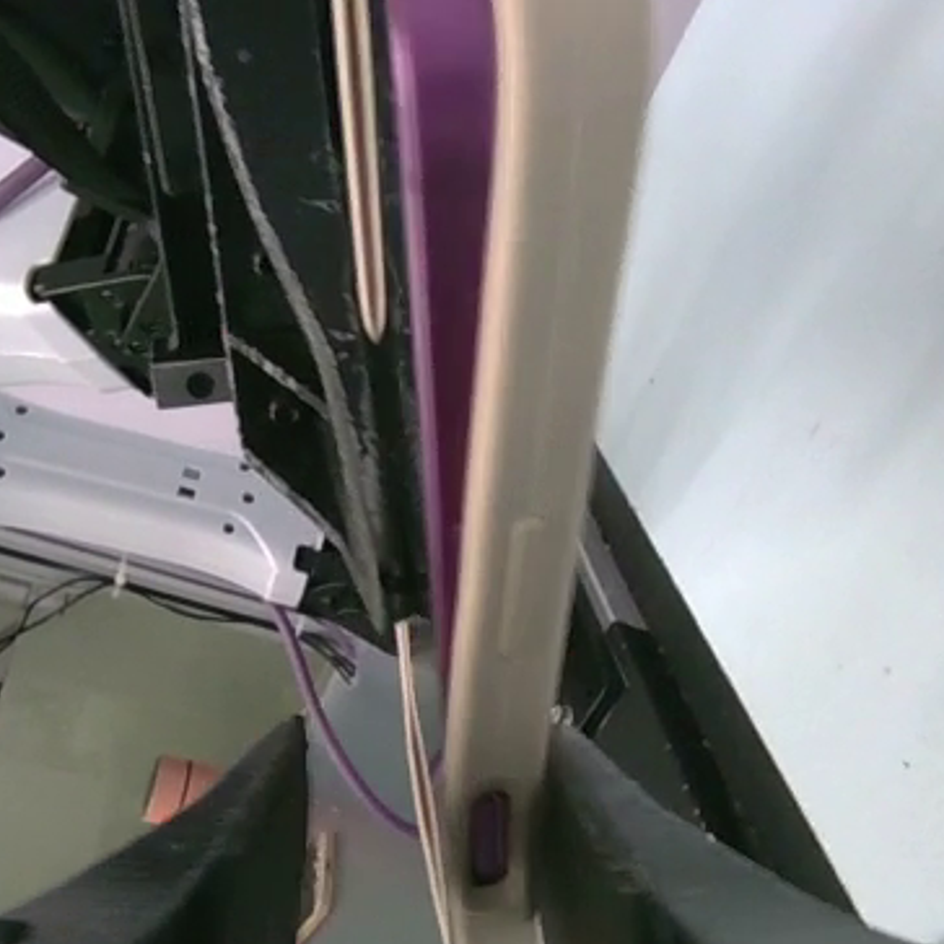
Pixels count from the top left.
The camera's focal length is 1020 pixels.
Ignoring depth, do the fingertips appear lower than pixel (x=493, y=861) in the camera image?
nope
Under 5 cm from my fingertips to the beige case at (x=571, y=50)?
nope
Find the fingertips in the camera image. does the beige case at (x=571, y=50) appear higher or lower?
higher
